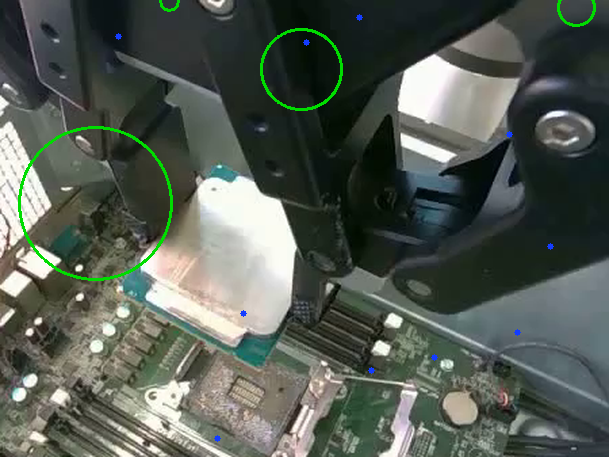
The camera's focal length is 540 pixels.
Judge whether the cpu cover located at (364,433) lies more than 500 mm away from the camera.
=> Nope.
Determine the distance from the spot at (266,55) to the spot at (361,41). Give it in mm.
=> roughly 12 mm
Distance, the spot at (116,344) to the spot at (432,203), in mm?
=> 270 mm or so.
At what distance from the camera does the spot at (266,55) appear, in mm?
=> I'd estimate 66 mm.
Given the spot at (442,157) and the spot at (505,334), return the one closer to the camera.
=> The spot at (442,157).
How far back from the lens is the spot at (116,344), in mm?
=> That's 323 mm.
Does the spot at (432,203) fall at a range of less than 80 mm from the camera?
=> Nope.
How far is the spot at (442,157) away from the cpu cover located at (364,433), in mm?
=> Somewhere around 166 mm.
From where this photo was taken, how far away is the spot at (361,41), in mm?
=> I'd estimate 68 mm.
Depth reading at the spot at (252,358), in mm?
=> Its depth is about 132 mm.
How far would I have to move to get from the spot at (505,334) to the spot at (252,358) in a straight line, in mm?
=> Approximately 228 mm.
